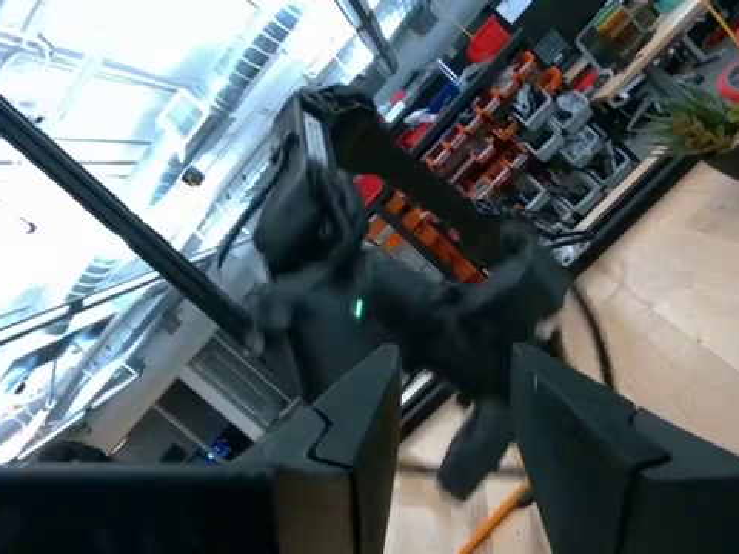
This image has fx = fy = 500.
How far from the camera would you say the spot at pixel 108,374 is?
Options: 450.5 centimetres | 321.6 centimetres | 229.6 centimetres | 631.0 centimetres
450.5 centimetres
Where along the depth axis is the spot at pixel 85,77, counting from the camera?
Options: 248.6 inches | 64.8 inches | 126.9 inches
126.9 inches
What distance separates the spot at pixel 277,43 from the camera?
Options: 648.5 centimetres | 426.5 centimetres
426.5 centimetres
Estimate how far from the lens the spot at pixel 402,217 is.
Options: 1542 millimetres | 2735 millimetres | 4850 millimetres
2735 millimetres
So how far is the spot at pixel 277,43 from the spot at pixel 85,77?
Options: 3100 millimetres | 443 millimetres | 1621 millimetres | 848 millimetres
1621 millimetres
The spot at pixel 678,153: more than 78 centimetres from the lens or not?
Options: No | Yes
No
